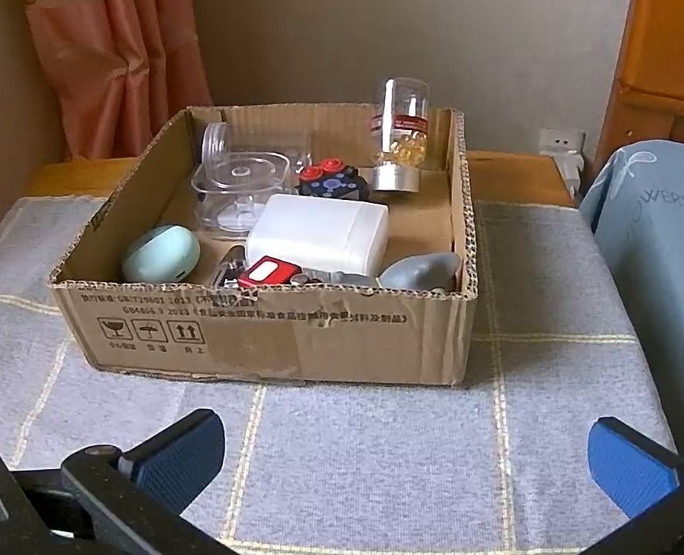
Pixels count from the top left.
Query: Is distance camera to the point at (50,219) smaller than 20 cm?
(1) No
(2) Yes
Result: (1) No
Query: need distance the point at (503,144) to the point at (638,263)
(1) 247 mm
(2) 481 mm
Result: (2) 481 mm
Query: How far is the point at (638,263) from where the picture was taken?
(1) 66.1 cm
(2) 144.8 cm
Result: (1) 66.1 cm
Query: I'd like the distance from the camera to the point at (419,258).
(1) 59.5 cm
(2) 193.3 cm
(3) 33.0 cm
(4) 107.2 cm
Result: (3) 33.0 cm
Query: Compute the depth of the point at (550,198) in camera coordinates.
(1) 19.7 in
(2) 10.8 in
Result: (1) 19.7 in
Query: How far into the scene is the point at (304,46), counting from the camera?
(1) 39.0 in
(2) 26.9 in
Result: (1) 39.0 in
